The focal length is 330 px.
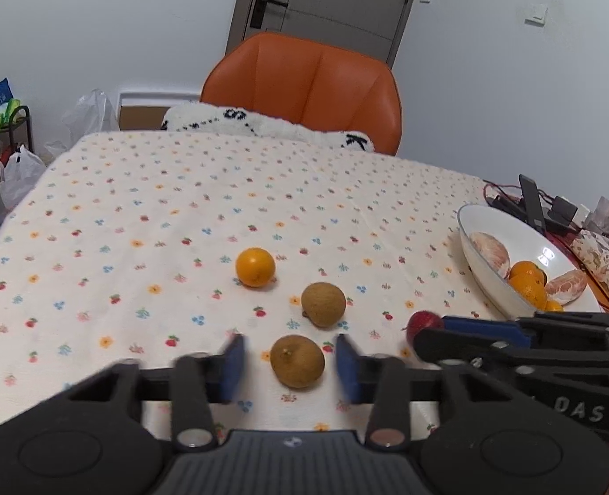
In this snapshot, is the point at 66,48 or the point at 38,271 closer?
the point at 38,271

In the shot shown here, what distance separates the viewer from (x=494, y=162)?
1.060 metres

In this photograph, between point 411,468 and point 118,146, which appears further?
point 118,146

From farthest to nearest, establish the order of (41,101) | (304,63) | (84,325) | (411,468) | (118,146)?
1. (41,101)
2. (304,63)
3. (118,146)
4. (84,325)
5. (411,468)

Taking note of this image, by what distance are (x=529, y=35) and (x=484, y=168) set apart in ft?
1.911

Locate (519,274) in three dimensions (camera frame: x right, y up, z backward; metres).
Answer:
(0.191, -0.021, -0.246)

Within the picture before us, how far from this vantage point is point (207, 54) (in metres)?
1.319

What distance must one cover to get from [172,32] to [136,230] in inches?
57.45

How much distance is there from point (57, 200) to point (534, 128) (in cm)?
125.2

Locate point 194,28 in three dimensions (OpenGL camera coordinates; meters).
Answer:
(-0.491, 1.022, -1.213)

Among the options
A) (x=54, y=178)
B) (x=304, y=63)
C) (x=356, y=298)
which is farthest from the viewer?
(x=304, y=63)

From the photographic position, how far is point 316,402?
155 millimetres

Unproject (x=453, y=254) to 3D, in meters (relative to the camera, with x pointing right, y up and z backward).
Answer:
(0.153, -0.005, -0.315)

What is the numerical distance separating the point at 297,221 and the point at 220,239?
0.074m

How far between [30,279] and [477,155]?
135.7cm

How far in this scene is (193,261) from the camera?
8.40 inches

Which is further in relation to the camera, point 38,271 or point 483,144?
point 483,144

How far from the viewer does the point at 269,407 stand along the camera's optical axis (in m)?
0.146

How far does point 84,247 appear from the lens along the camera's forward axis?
0.194m

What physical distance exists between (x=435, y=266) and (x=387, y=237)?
5.3 cm

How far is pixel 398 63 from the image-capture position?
1.538m

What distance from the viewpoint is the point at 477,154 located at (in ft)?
3.710

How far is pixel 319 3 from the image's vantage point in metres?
1.280
